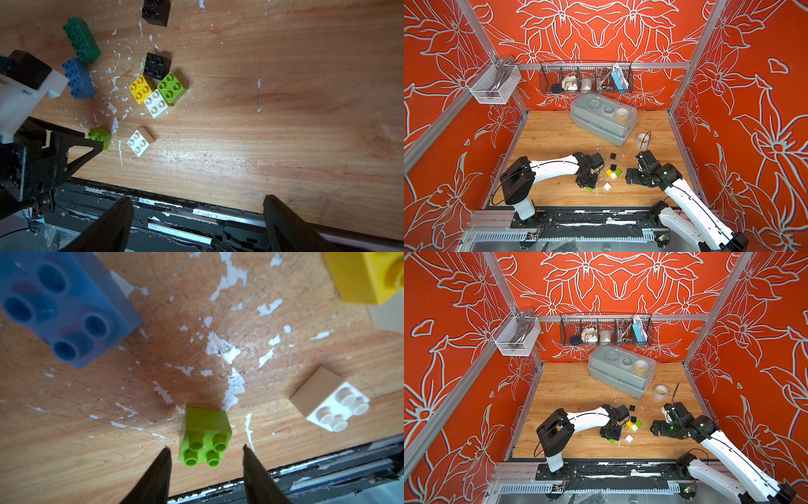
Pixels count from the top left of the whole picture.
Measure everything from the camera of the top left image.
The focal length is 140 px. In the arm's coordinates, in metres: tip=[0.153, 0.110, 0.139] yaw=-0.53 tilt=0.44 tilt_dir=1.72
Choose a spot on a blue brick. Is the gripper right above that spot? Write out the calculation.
Blue brick: pixel (78, 78)
Spot straight below the gripper: (222, 147)
Offset right in the image ≈ -0.255 m
Offset up in the image ≈ 0.103 m
Image right, in the arm's axes = (cos(yaw), sin(yaw)) = (cos(-0.53), sin(-0.53)) = (0.863, -0.506)
Image up, in the arm's axes = (-sin(yaw), cos(yaw)) = (0.506, 0.863)
Move = offset right × image right + offset up × image up = -0.255 × (0.863, -0.506) + 0.103 × (0.506, 0.863) = (-0.168, 0.218) m
New position = tip + move = (0.153, 0.110) + (-0.168, 0.218) = (-0.015, 0.328) m
Length of the move = √((-0.168)² + 0.218²) = 0.275 m
Lined up (within 0.02 m)? 0.275 ≥ 0.02, so no
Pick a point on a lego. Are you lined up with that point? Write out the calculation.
Lego: pixel (156, 102)
Spot straight below the gripper: (222, 147)
Offset right in the image ≈ -0.102 m
Offset up in the image ≈ 0.063 m
Image right, in the arm's axes = (cos(yaw), sin(yaw)) = (cos(-0.53), sin(-0.53)) = (0.863, -0.506)
Image up, in the arm's axes = (-sin(yaw), cos(yaw)) = (0.506, 0.863)
Move = offset right × image right + offset up × image up = -0.102 × (0.863, -0.506) + 0.063 × (0.506, 0.863) = (-0.056, 0.106) m
New position = tip + move = (0.153, 0.110) + (-0.056, 0.106) = (0.097, 0.216) m
Length of the move = √((-0.056)² + 0.106²) = 0.120 m
Lined up (within 0.02 m)? 0.120 ≥ 0.02, so no
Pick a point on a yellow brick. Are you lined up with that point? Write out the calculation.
Yellow brick: pixel (140, 89)
Spot straight below the gripper: (222, 147)
Offset right in the image ≈ -0.131 m
Offset up in the image ≈ 0.083 m
Image right, in the arm's axes = (cos(yaw), sin(yaw)) = (cos(-0.53), sin(-0.53)) = (0.863, -0.506)
Image up, in the arm's axes = (-sin(yaw), cos(yaw)) = (0.506, 0.863)
Move = offset right × image right + offset up × image up = -0.131 × (0.863, -0.506) + 0.083 × (0.506, 0.863) = (-0.071, 0.138) m
New position = tip + move = (0.153, 0.110) + (-0.071, 0.138) = (0.082, 0.248) m
Length of the move = √((-0.071)² + 0.138²) = 0.155 m
Lined up (within 0.02 m)? 0.155 ≥ 0.02, so no
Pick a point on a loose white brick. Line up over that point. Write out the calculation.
Loose white brick: pixel (140, 141)
Spot straight below the gripper: (222, 147)
Offset right in the image ≈ -0.138 m
Offset up in the image ≈ 0.002 m
Image right, in the arm's axes = (cos(yaw), sin(yaw)) = (cos(-0.53), sin(-0.53)) = (0.863, -0.506)
Image up, in the arm's axes = (-sin(yaw), cos(yaw)) = (0.506, 0.863)
Move = offset right × image right + offset up × image up = -0.138 × (0.863, -0.506) + 0.002 × (0.506, 0.863) = (-0.118, 0.072) m
New position = tip + move = (0.153, 0.110) + (-0.118, 0.072) = (0.035, 0.182) m
Length of the move = √((-0.118)² + 0.072²) = 0.138 m
Lined up before the move (within 0.02 m)? 0.138 ≥ 0.02, so no
